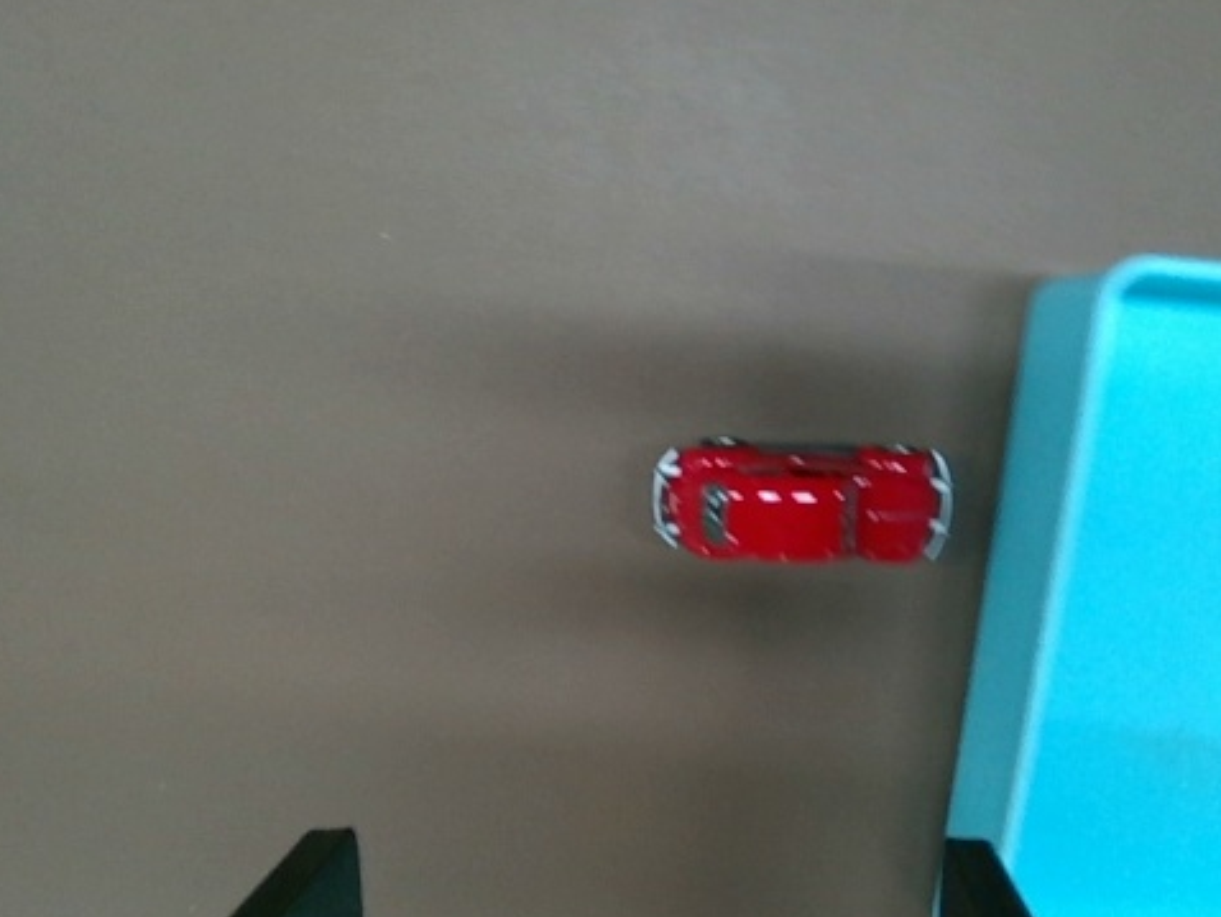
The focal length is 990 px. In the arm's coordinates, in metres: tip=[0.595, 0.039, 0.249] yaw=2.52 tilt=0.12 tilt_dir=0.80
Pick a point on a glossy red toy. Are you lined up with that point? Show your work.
Glossy red toy: pixel (731, 499)
Spot straight below the gripper: (699, 524)
Offset right in the image ≈ 0.013 m
Offset up in the image ≈ 0.011 m
Image right, in the arm's axes = (cos(yaw), sin(yaw)) = (cos(2.52), sin(2.52)) = (-0.813, 0.582)
Image up, in the arm's axes = (-sin(yaw), cos(yaw)) = (-0.582, -0.813)
Move = offset right × image right + offset up × image up = 0.013 × (-0.813, 0.582) + 0.011 × (-0.582, -0.813) = (-0.017, -0.001) m
Target = tip + move = (0.595, 0.039) + (-0.017, -0.001) = (0.578, 0.038) m
Length of the move = √((-0.017)² + (-0.001)²) = 0.017 m
Lined up (within 0.02 m)? 0.017 < 0.02, so yes
